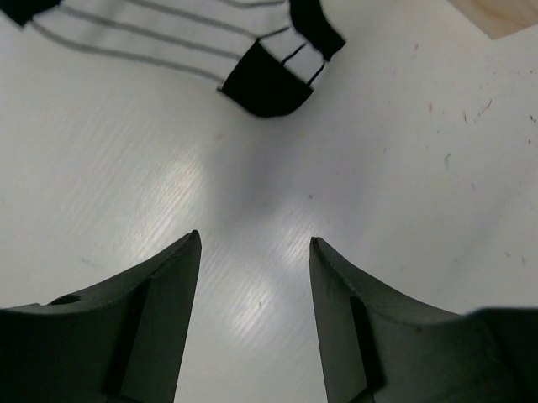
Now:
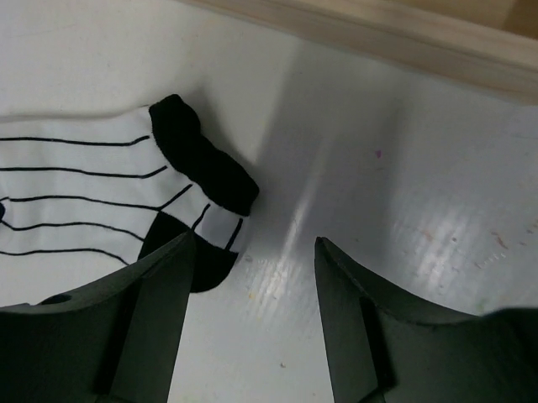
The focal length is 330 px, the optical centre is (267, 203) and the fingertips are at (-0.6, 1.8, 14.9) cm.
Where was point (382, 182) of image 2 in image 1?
[414, 66]
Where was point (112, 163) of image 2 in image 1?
out of view
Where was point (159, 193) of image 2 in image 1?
[264, 24]
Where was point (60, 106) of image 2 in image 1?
out of view
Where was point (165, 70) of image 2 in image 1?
out of view
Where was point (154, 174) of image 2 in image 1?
[269, 4]
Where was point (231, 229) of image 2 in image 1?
[316, 69]
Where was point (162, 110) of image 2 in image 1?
out of view
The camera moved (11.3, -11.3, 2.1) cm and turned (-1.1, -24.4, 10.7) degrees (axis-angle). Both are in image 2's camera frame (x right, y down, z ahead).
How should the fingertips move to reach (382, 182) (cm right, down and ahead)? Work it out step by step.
In image 1: (414, 66)
Lens distortion: small
With the camera's turn undone = (414, 66) rotated by (1.1, 24.4, -10.7) degrees = (595, -41)
Disparity in y = -41 - 182 = -223 px
Pixels from centre = -41 - 203 = -244 px
Depth = (focal length * move down - pixels from centre * move ahead) / disparity = (330 * (-11.3) - (-244) * 2.1) / (-223) = (-3729 - (-512.4)) / (-223) = -3216.6 / (-223) = 14.4 cm
Right of the camera = (x - centre x) * depth / focal length = (382 - 267) * 14.4 / 330 = 5.0 cm
Down from the camera = (y - centre y) * depth / focal length = (182 - 203) * 14.4 / 330 = -0.9 cm
Offset = (right, down, depth) - fingertips = (5.0, -0.9, 14.4) - (-0.6, 1.8, 14.9) = (5.6, -2.7, -0.5) cm
Is that point where the fingertips would close? no
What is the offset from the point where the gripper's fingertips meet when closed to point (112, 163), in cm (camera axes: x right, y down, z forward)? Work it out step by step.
In image 1: out of view, so can't triangulate
Depth by eye: about 17.4 cm
Right of the camera: about -8.3 cm
Down from the camera: about -2.2 cm
Offset = (right, down, depth) - fingertips = (-8.3, -2.2, 17.4) - (-0.6, 1.8, 14.9) = (-7.7, -4.0, 2.5) cm
Is that point where the fingertips would close? no
